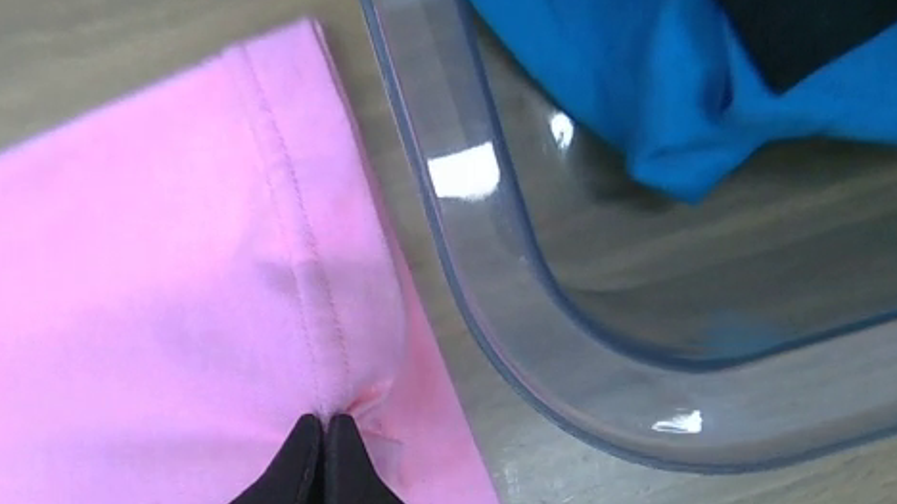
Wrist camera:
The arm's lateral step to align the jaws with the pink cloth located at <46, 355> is 7 cm left.
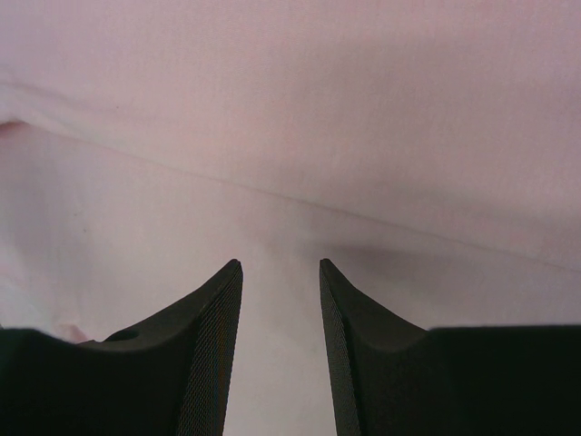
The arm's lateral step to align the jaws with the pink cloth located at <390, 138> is 5 cm right.
